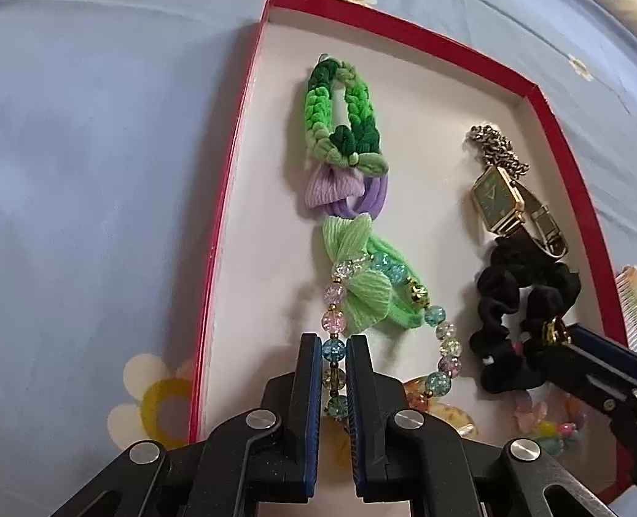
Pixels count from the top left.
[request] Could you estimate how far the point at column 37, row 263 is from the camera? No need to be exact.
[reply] 11 cm.
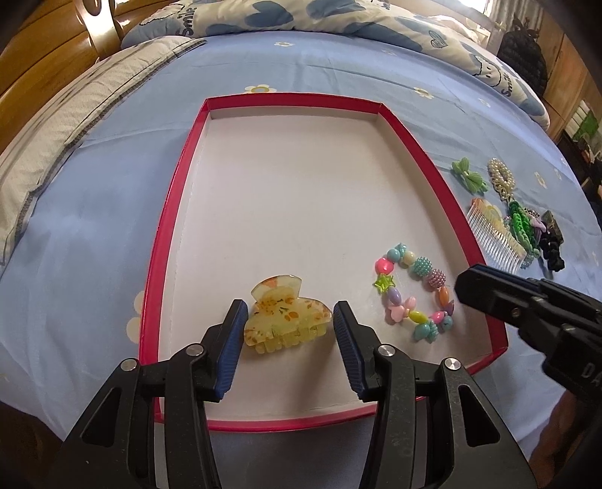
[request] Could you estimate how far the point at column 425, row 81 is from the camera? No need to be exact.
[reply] 36 cm.
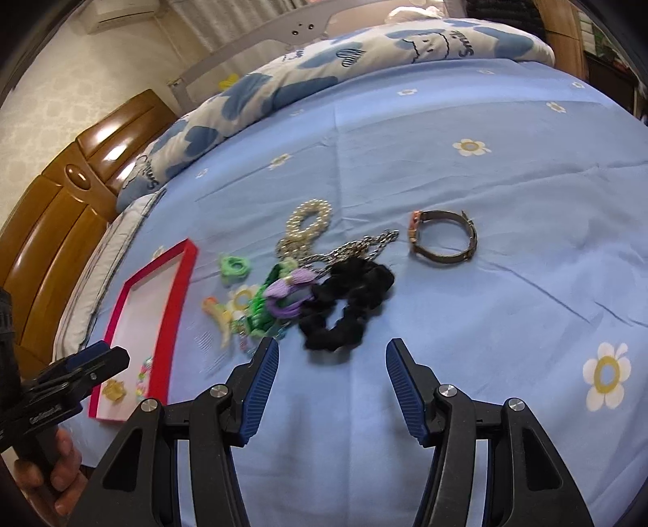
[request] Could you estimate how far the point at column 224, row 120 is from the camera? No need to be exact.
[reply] 69 cm.
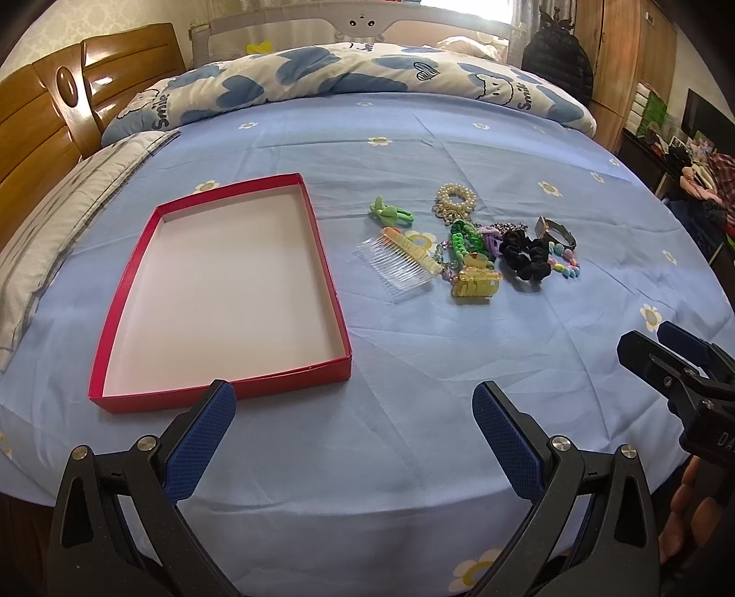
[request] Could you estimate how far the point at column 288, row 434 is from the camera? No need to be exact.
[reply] 16 cm.
